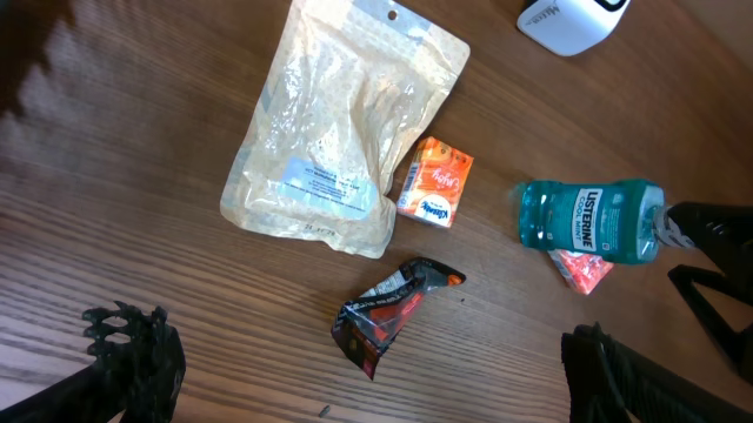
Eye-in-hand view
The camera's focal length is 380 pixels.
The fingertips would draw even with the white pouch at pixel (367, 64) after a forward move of 27.2 cm.
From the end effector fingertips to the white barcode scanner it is 41.8 cm.
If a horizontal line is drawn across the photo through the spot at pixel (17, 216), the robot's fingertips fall below it.
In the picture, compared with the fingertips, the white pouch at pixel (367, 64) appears higher.
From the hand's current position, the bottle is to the right.
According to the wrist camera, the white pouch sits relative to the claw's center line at 4.3 cm up.
